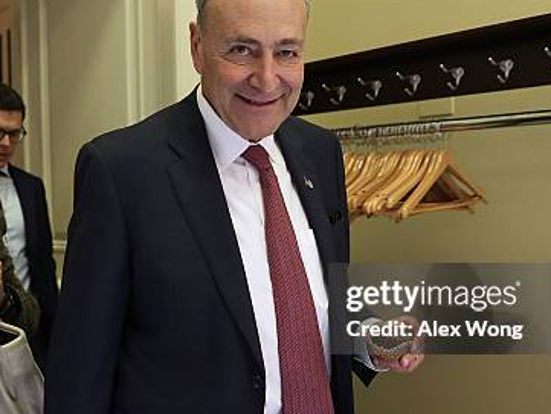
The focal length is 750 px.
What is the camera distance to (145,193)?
1.15m

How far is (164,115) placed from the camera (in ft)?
4.14

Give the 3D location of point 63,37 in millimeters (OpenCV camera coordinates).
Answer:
(-858, -685, 3012)

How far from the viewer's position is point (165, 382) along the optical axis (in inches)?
45.6

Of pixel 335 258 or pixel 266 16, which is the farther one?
pixel 335 258

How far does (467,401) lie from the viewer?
2.28 m

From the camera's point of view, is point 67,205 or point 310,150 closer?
point 310,150

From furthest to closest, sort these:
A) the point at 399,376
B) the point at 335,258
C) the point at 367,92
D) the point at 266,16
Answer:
the point at 399,376
the point at 367,92
the point at 335,258
the point at 266,16

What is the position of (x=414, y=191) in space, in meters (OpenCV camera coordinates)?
(0.34, -0.04, 1.88)

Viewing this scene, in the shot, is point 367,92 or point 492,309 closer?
point 492,309

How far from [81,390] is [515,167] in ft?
4.65

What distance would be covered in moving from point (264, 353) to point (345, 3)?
1722mm

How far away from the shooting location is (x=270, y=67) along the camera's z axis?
113 cm

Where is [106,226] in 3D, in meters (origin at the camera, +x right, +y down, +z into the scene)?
(-0.26, 0.03, 1.13)

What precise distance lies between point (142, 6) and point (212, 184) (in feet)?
5.32

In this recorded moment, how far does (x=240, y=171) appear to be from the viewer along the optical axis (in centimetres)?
126

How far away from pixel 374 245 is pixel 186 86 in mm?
822

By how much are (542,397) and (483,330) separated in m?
1.12

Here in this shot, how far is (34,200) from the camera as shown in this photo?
254cm

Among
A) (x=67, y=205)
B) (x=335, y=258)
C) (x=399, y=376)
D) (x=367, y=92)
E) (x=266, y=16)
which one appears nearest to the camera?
(x=266, y=16)

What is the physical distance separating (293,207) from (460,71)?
770mm

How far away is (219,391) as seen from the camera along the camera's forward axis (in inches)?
44.8

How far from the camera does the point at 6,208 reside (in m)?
2.49
